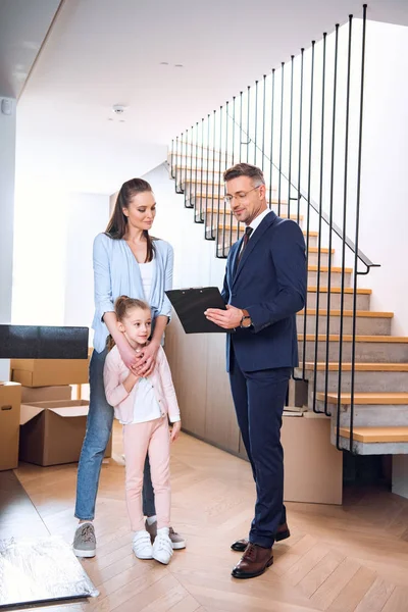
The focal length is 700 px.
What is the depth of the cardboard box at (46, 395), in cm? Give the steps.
Edges: (21, 395), (71, 393)
Real size ~ 35.0 cm
Size in pixels = sqrt((71 - 21)**2 + (395 - 393)**2) = 50 px
Distance from the camera = focal length * real size / size in pixels = 700 * 35.0 / 50 = 490.0 cm
